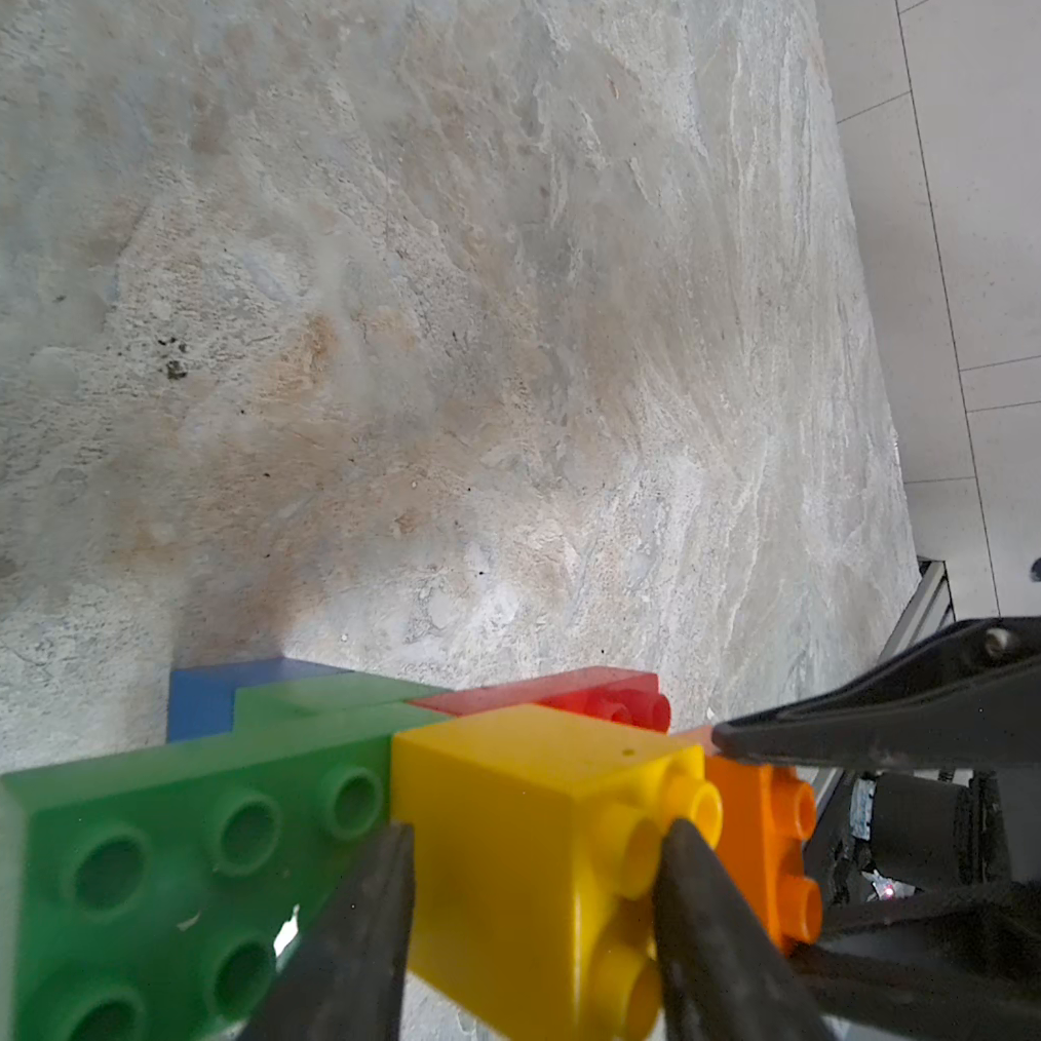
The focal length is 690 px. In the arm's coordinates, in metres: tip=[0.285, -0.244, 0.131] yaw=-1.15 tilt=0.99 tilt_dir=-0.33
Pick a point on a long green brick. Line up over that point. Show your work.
Long green brick: at (177, 865)
Where the gripper would land: (535, 846)
Gap right in the picture ≈ -0.039 m
Gap up in the picture ≈ 0.003 m
Picture right, in the arm's axes = (cos(yaw), sin(yaw)) = (cos(-1.15), sin(-1.15)) = (0.408, -0.913)
Picture up, in the arm's axes = (-sin(yaw), cos(yaw)) = (0.913, 0.408)
Move = gap right * picture right + gap up * picture up = -0.039 * (0.408, -0.913) + 0.003 * (0.913, 0.408) = (-0.013, 0.037) m
New position = tip + move = (0.285, -0.244) + (-0.013, 0.037) = (0.272, -0.207) m
Distance to move = sqrt((-0.013)^2 + 0.037^2) = 0.039 m
Already lined up (within 0.02 m)? 0.039 >= 0.02, so no
